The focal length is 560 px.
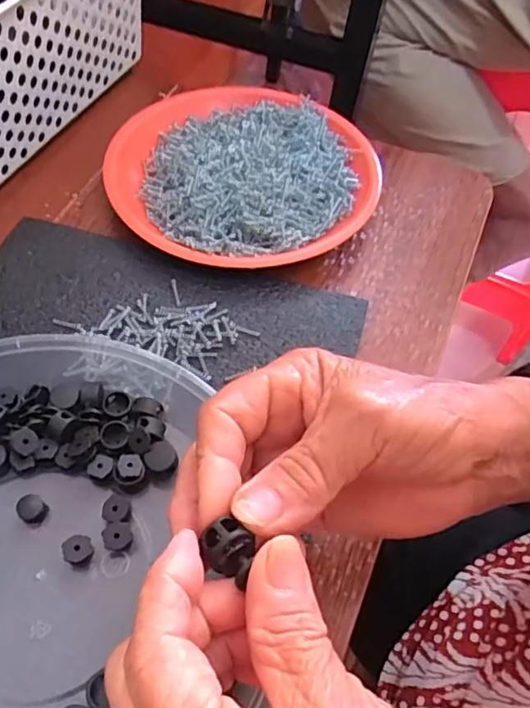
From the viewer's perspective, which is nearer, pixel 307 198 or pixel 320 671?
pixel 320 671

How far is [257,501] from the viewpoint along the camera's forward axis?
18.3 centimetres

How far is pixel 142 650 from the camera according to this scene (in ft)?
0.439

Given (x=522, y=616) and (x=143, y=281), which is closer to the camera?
(x=522, y=616)

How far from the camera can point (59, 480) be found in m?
0.281

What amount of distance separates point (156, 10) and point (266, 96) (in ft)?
0.823

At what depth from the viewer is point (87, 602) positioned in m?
0.247

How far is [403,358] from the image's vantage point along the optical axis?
37.2 centimetres

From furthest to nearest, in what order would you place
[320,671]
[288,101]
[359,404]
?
[288,101] > [359,404] > [320,671]

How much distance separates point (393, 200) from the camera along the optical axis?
0.445 metres

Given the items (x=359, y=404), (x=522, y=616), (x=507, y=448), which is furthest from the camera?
(x=522, y=616)

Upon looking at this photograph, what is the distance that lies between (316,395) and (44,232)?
0.870 ft

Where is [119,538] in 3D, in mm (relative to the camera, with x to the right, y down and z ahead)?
(-71, 90, 256)

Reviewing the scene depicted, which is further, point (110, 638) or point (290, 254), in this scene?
point (290, 254)

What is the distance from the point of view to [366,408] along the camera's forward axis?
189mm

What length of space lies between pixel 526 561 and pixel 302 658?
0.824ft

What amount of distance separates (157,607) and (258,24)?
0.627m

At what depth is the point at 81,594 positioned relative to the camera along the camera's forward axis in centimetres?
24.9

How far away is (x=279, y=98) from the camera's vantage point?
0.461 metres

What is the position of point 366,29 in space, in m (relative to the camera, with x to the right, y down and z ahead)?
(0.106, -0.347, 0.651)

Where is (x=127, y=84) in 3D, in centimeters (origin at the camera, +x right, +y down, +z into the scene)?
(-12.5, -23.7, 50.9)

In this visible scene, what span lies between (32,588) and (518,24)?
680 mm

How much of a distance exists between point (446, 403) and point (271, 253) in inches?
7.87
